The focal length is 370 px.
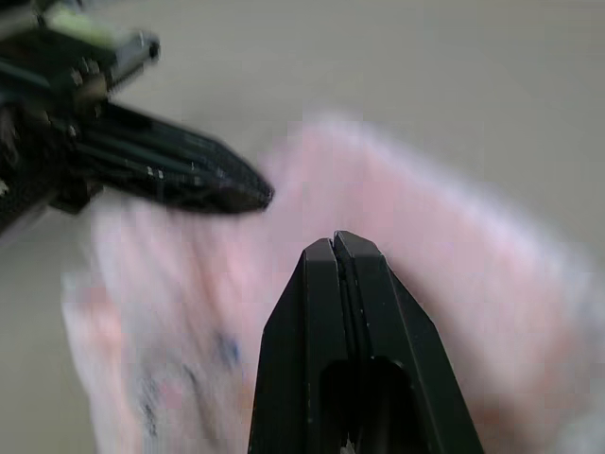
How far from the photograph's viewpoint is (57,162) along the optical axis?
0.467 ft

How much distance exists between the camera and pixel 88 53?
0.461 ft

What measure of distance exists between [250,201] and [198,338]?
6.1 centimetres

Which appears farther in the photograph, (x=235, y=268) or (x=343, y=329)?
(x=235, y=268)

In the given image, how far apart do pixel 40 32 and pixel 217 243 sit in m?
0.11

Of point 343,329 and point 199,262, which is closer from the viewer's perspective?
point 343,329

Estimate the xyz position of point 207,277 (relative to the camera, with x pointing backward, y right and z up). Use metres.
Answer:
(-0.155, -0.037, -0.021)

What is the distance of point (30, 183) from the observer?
0.14 metres

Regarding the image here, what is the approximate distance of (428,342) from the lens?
6.3 centimetres

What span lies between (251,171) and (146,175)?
44 millimetres

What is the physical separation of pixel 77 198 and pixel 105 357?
64mm

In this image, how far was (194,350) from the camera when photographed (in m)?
0.13

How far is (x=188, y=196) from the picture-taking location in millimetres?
154

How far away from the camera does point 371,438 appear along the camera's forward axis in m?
0.06

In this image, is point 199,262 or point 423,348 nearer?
point 423,348

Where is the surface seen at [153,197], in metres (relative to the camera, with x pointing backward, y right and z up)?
(-0.154, -0.060, 0.012)

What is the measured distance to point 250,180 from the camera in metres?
0.16

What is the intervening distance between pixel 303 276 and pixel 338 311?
0.01m

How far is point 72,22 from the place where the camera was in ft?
0.49

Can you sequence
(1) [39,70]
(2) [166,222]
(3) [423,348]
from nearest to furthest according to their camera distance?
(3) [423,348] → (1) [39,70] → (2) [166,222]

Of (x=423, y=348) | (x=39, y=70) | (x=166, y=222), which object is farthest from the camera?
(x=166, y=222)

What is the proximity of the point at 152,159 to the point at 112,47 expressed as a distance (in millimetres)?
51

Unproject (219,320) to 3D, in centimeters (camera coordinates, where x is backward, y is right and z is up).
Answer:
(-14.0, -2.9, -3.5)
